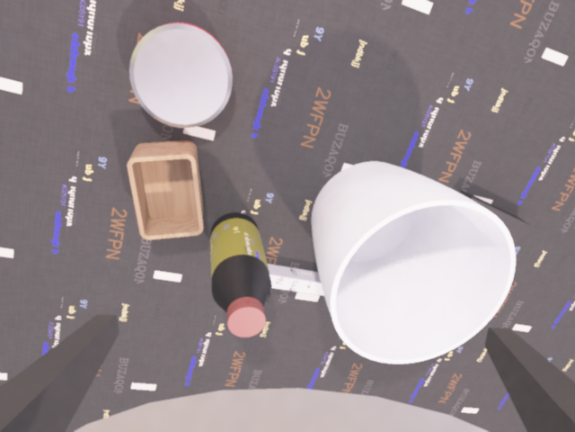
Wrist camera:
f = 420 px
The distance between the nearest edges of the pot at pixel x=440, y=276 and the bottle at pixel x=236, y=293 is 4.5 centimeters.
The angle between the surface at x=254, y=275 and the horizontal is 65°.
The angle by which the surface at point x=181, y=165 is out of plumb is 90°.
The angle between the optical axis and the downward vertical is 28°.
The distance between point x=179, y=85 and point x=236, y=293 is 18.2 centimeters.
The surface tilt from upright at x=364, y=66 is 90°.
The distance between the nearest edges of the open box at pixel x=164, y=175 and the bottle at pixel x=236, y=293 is 1.7 centimeters.
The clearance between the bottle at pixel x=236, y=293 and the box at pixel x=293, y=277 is 2.8 centimeters.
